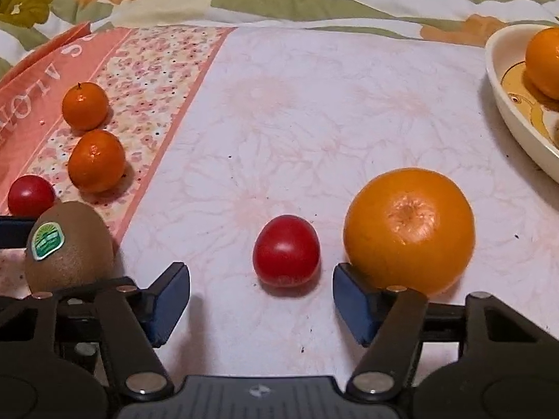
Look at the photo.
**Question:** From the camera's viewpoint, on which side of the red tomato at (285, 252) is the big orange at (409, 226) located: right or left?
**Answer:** Right

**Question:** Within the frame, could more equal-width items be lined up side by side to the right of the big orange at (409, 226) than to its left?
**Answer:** No

